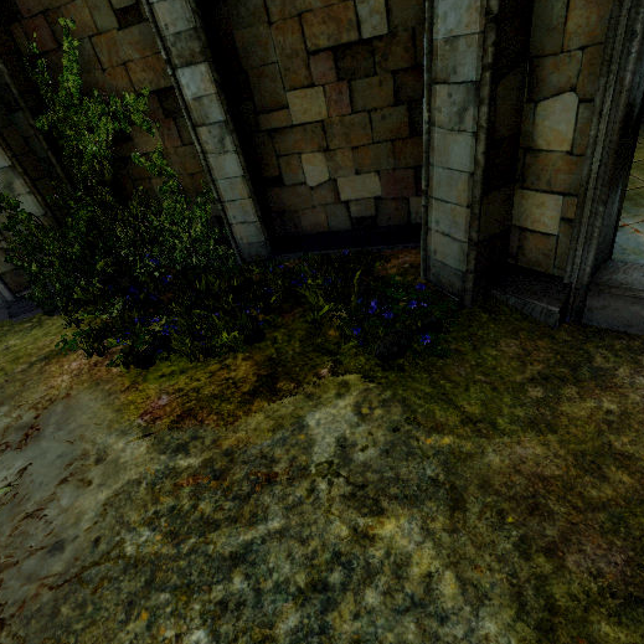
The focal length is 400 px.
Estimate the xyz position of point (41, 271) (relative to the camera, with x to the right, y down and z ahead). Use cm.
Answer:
(-489, -87, 741)

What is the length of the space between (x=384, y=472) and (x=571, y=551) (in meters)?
1.48

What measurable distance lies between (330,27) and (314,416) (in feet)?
17.2

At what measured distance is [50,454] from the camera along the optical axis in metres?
4.63

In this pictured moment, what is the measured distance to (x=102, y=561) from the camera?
338 cm

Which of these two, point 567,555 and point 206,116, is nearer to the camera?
point 567,555

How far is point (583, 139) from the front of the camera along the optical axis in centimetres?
377

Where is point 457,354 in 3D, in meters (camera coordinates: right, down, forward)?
(1.54, 0.37, 4.36)

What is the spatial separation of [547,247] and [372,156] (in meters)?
3.08

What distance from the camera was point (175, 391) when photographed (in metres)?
4.97

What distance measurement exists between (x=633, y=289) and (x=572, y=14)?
2.73 meters

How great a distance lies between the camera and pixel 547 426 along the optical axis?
3.52 metres

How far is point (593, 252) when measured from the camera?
411 cm

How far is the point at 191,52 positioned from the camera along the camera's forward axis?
5854 mm

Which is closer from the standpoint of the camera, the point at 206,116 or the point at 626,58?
the point at 626,58

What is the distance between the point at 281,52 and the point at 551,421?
605cm

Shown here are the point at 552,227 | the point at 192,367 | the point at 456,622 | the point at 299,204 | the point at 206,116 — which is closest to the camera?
the point at 456,622

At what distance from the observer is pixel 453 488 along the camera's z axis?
10.5 ft

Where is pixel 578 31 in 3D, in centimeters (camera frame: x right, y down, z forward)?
(230, -258, 346)

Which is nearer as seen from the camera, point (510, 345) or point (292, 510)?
point (292, 510)

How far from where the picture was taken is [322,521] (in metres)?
3.16

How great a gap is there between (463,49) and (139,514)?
5297 mm

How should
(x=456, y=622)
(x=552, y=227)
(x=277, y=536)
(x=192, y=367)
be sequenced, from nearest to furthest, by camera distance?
(x=456, y=622) < (x=277, y=536) < (x=552, y=227) < (x=192, y=367)
